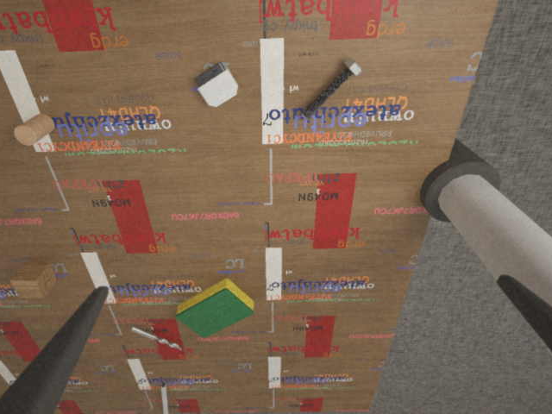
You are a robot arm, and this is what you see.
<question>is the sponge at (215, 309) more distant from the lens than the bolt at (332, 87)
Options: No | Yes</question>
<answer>Yes</answer>
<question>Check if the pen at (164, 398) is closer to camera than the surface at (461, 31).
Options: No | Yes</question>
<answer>No</answer>
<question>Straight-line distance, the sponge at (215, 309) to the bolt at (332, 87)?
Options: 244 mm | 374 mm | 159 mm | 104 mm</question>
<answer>374 mm</answer>
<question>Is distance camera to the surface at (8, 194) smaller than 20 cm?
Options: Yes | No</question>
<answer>No</answer>
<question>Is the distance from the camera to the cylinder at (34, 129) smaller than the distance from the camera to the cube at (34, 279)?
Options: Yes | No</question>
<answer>Yes</answer>
